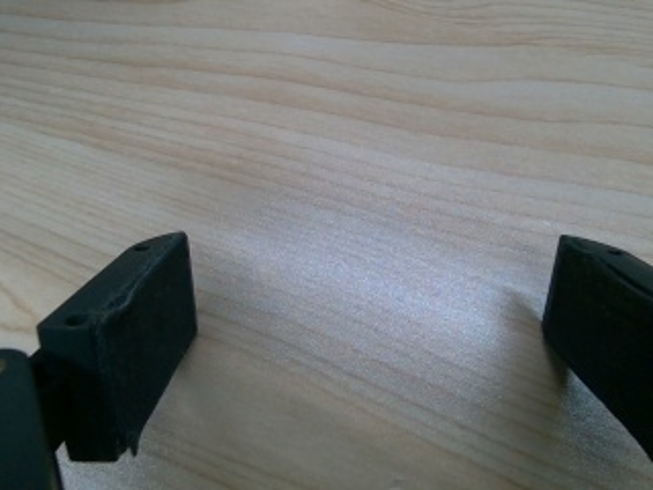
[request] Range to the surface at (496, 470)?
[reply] Around 8.9 cm.
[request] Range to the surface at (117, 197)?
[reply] Around 11.9 cm.
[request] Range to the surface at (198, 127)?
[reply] Around 12.9 cm.
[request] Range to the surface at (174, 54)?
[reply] Around 14.2 cm.
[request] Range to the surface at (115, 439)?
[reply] Around 6.4 cm.
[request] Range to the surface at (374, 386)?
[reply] Around 9.7 cm.
